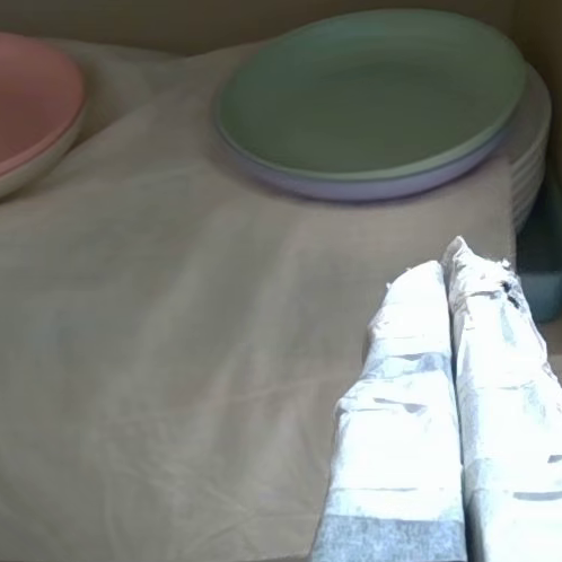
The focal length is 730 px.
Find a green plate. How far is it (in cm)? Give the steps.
Pixel: (367, 99)
Edges: (215, 111), (525, 80)
Size in the image = sqrt((525 - 215)**2 + (111 - 80)**2) = 312 px
Physical size ~ 18.8 cm
Depth = focal length * physical size / size in the image = 730 * 18.8 / 312 = 44.0 cm
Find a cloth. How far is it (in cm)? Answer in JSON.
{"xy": [20, 382], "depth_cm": 41.8}
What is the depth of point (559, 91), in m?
0.474
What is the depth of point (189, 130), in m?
0.460
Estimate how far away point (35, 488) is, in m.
0.462
